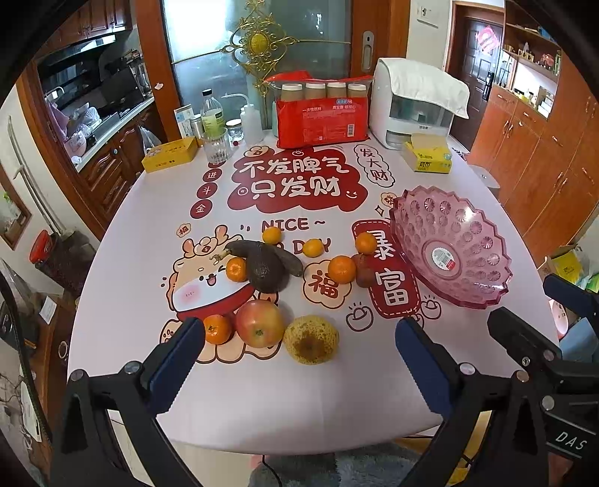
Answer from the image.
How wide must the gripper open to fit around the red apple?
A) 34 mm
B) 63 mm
B) 63 mm
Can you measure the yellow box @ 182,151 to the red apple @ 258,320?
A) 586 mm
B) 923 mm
A) 586 mm
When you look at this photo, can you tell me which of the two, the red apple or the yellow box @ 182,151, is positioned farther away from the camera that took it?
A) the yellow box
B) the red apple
A) the yellow box
